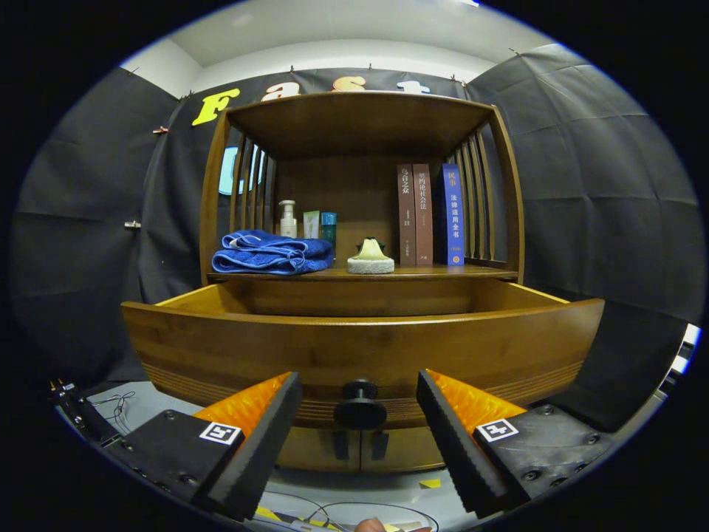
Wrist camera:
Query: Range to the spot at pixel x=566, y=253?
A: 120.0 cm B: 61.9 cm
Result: B
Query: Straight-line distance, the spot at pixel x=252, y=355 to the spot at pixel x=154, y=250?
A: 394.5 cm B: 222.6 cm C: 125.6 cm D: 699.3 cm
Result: C
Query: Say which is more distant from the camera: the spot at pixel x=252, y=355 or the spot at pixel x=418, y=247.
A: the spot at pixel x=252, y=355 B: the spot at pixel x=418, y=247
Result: B
